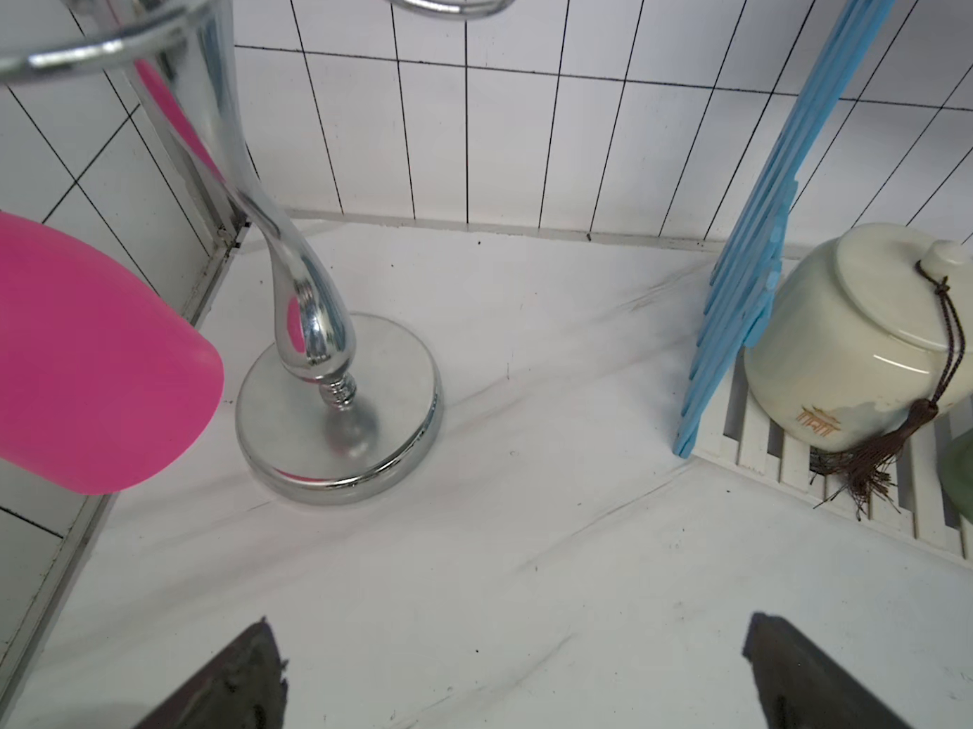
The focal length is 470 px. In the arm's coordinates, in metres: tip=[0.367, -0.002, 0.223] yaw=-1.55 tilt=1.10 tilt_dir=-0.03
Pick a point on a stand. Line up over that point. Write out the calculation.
Stand: pixel (390, 399)
Spot straight below the gripper: (467, 700)
Offset right in the image ≈ -0.063 m
Offset up in the image ≈ 0.168 m
Image right, in the arm's axes = (cos(yaw), sin(yaw)) = (cos(-1.55), sin(-1.55)) = (0.021, -1.000)
Image up, in the arm's axes = (-sin(yaw), cos(yaw)) = (1.000, 0.021)
Move = offset right × image right + offset up × image up = -0.063 × (0.021, -1.000) + 0.168 × (1.000, 0.021) = (0.167, 0.067) m
Goal = tip + move = (0.367, -0.002) + (0.167, 0.067) = (0.534, 0.065) m
Length of the move = √(0.167² + 0.067²) = 0.180 m
Lined up before moving (within 0.02 m)? 0.180 ≥ 0.02, so no
